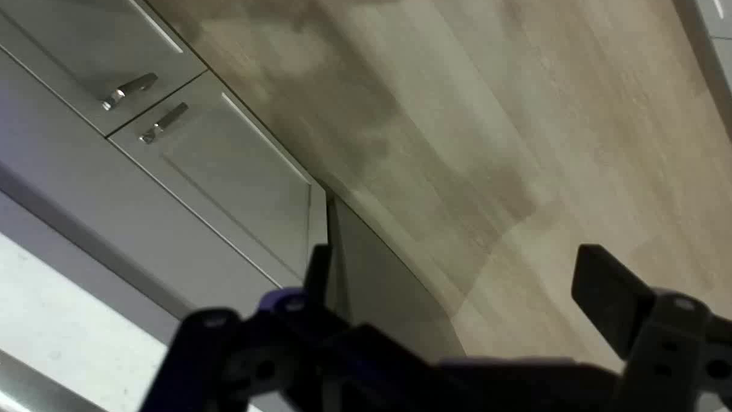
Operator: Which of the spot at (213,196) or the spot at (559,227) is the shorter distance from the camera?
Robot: The spot at (213,196)
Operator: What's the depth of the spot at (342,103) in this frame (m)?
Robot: ~1.29 metres
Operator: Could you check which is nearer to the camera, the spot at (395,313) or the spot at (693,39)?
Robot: The spot at (395,313)
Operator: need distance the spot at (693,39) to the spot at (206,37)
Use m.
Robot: ~1.40 metres
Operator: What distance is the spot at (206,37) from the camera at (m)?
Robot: ~1.19 metres
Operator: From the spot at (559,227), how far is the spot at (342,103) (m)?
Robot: ~0.87 metres
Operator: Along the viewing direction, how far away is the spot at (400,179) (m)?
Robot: ~1.41 metres
